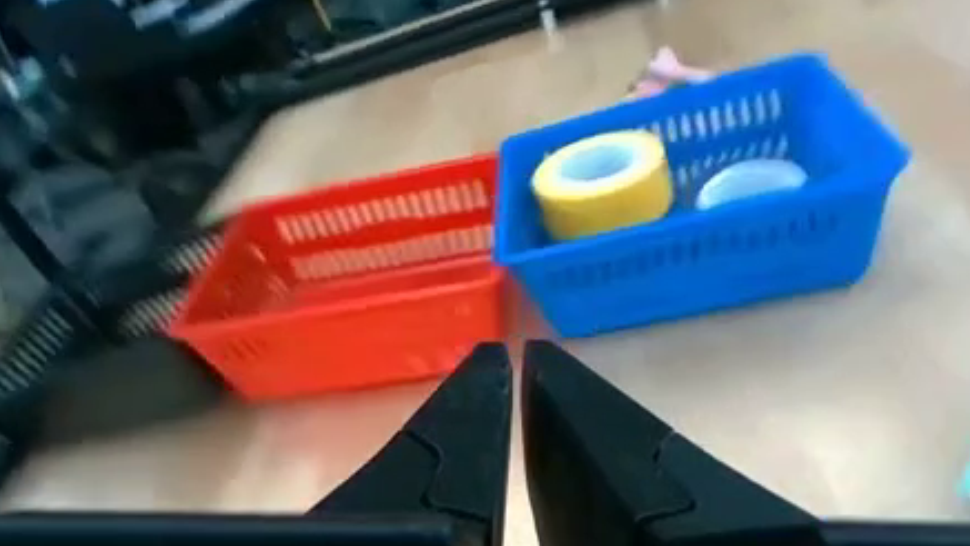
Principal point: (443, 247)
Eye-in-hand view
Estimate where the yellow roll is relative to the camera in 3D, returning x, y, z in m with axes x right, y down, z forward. (0.070, -0.029, 0.319)
